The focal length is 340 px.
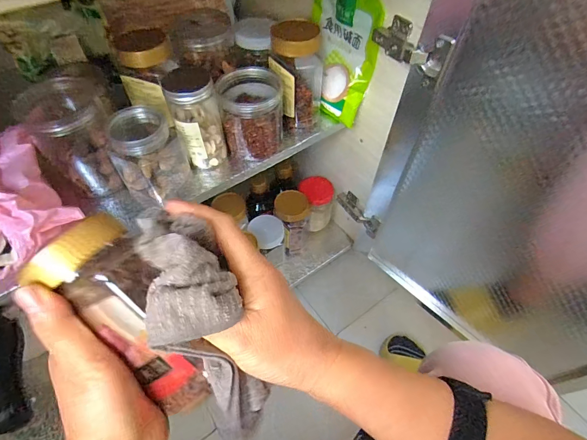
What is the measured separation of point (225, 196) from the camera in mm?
670

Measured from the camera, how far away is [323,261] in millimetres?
732

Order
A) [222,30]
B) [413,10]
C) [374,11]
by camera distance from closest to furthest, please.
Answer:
[413,10]
[374,11]
[222,30]

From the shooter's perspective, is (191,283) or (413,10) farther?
(413,10)

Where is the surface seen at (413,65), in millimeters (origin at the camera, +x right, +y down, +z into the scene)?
(147, -189, 417)

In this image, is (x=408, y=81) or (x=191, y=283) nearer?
(x=191, y=283)

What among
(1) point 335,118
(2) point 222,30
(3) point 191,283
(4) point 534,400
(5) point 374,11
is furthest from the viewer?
(1) point 335,118

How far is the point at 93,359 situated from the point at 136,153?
267 millimetres

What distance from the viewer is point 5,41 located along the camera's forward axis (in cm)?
46.8

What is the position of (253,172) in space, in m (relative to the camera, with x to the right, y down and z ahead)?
(-0.057, -0.067, 0.483)

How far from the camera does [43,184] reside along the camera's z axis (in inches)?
15.48

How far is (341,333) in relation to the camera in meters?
0.778

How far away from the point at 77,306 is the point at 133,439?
0.281 ft

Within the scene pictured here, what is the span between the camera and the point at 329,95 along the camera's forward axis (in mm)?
519

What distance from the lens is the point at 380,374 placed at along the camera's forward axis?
0.721ft

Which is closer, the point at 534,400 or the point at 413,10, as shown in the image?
the point at 534,400

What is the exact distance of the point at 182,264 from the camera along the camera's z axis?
184mm

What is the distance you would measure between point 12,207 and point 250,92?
31.8cm

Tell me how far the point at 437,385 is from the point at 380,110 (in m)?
0.386

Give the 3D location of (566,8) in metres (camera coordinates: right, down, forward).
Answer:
(0.372, -0.288, 0.464)

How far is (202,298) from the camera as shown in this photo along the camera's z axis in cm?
17.9

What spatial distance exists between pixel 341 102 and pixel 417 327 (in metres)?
0.536

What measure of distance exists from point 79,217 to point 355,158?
1.425 ft
